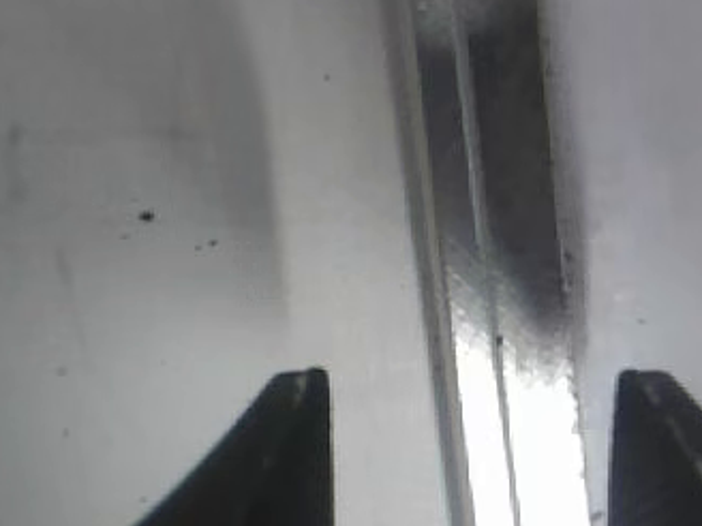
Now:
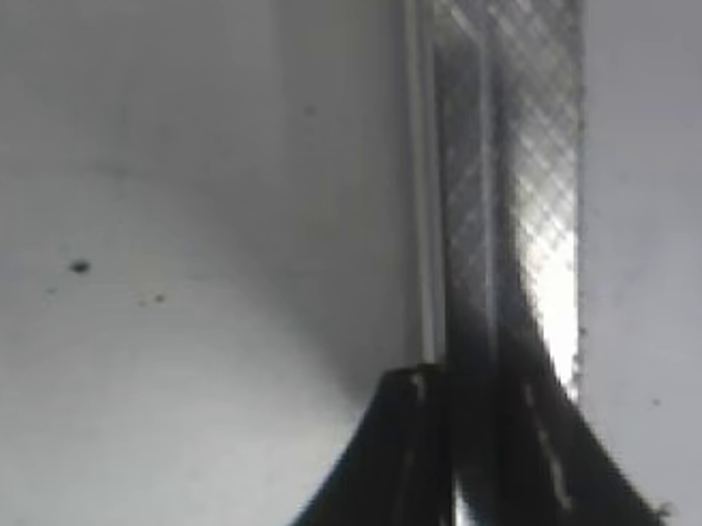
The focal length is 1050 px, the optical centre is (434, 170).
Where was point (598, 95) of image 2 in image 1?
[564, 47]
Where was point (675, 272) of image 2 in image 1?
[648, 204]
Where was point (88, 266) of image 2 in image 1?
[153, 215]
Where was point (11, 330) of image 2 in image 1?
[93, 263]
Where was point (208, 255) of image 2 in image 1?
[248, 197]
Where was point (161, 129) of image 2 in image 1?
[205, 90]
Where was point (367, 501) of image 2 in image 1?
on the gripper
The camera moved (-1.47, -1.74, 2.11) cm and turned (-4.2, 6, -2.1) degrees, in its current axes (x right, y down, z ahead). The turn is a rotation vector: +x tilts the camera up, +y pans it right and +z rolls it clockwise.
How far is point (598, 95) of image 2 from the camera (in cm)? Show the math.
In image 1: (564, 47)
Lens distortion: small
With the camera's turn undone = (564, 47) rotated by (4.2, -6, 2.1) degrees = (460, -28)
Disparity in x = 460 - 598 = -138 px
Pixels from centre = 460 - 434 = 26 px
Depth = (focal length × move right - pixels from centre × move ahead) / disparity = (1050 × (-1.47) - 26 × 2.11) / (-138) = (-1543.5 - 54.86) / (-138) = -1598.36 / (-138) = 11.6 cm
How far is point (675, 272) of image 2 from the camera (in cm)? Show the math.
In image 1: (648, 204)
Lens distortion: small
With the camera's turn undone = (648, 204) rotated by (4.2, -6, 2.1) degrees = (535, 133)
Disparity in x = 535 - 675 = -140 px
Pixels from centre = 535 - 434 = 101 px
Depth = (focal length × move right - pixels from centre × move ahead) / disparity = (1050 × (-1.47) - 101 × 2.11) / (-140) = (-1543.5 - 213.11) / (-140) = -1756.61 / (-140) = 12.5 cm
